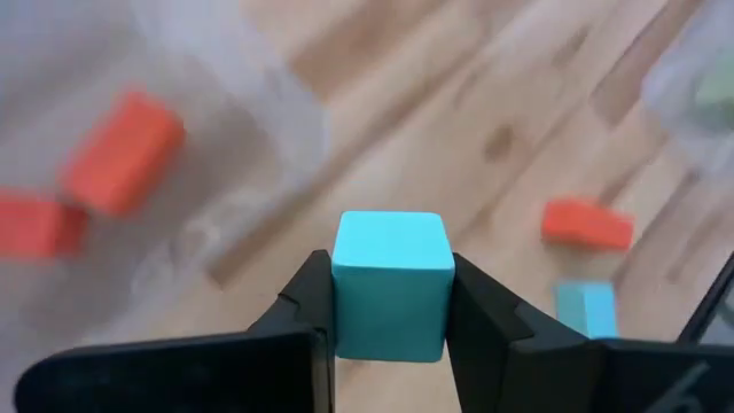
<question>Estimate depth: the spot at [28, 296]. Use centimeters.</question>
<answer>Roughly 20.5cm.</answer>
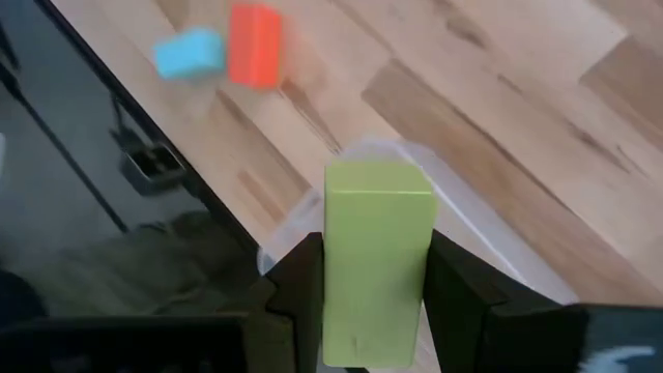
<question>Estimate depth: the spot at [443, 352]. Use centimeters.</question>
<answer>Roughly 8.0cm.</answer>
